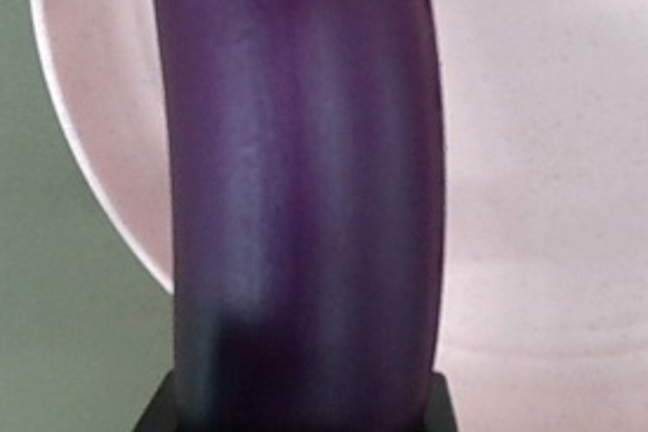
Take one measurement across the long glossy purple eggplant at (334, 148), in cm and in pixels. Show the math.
True size ~ 3.6 cm
Opposite edges: (170, 155), (441, 144)
Size in the image = sqrt((441 - 170)**2 + (155 - 144)**2) = 271 px
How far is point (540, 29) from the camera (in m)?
0.18
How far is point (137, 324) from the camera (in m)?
0.25
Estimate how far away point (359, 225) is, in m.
0.12
